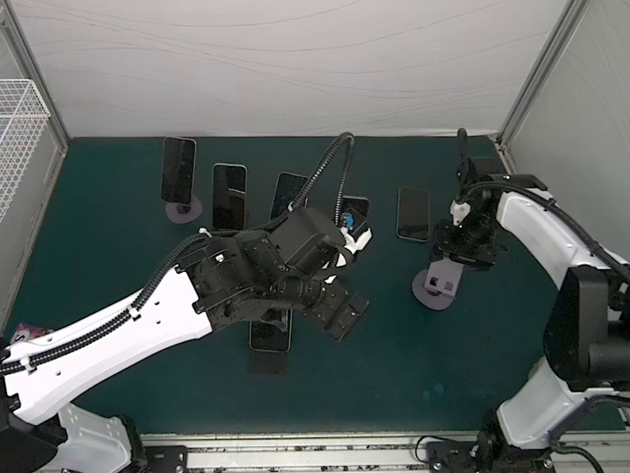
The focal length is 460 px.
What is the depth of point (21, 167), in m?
0.740
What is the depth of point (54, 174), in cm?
120.7
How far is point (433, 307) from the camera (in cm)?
93.1
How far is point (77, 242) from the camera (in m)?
1.034
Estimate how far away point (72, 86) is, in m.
1.127
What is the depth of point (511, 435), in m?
0.639
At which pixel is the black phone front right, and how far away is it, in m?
(414, 205), 1.103 m
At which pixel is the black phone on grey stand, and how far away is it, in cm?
(293, 185), 97.4 cm
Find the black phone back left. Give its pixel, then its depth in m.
(180, 187), 1.028 m
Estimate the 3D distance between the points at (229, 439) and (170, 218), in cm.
48.4
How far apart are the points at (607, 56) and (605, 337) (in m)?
0.683
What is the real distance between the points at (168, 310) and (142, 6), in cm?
75.4
